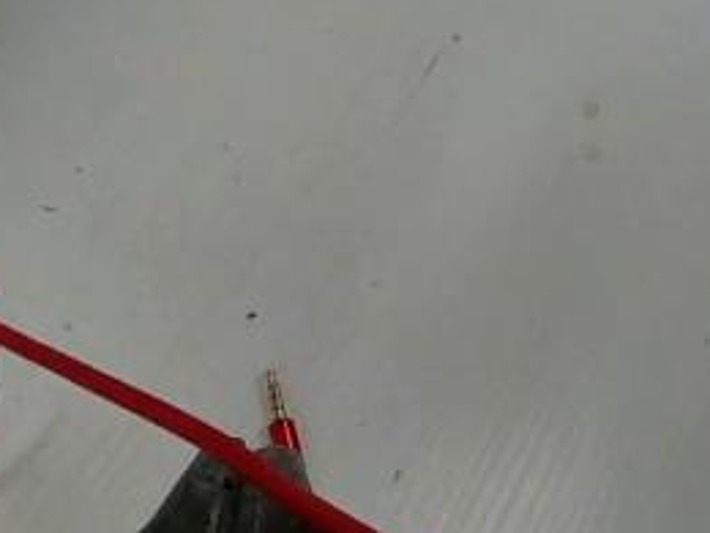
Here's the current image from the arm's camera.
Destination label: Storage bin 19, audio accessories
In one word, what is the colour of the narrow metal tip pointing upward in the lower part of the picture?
Gold
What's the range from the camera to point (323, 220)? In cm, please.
31.3 cm
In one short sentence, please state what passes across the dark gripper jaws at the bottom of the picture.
A cable passes across the gripper jaws.
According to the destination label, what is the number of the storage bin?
Bin 19
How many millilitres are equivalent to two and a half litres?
2,500 millilitres
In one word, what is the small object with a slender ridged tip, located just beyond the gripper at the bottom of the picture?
Plug
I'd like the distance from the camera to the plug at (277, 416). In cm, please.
28.5 cm
